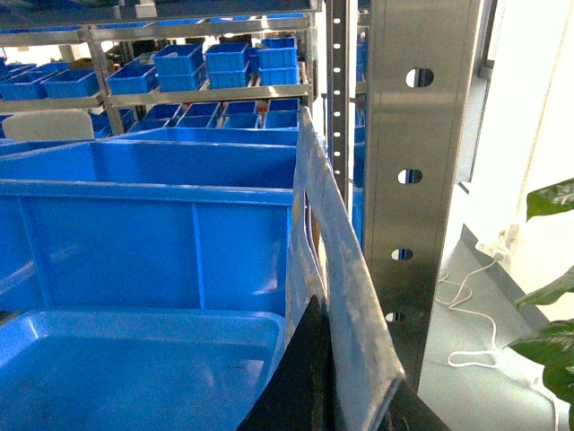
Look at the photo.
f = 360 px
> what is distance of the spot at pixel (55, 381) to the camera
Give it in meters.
The depth is 0.357 meters.
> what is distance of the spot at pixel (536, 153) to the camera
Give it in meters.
The depth is 1.275 meters.
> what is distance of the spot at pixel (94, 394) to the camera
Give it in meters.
The depth is 0.342 meters.
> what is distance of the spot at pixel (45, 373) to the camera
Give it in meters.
The depth is 0.367 meters.
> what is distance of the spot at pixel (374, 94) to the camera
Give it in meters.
The depth is 0.183 meters.
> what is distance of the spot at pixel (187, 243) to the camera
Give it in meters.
The depth is 0.389 meters.
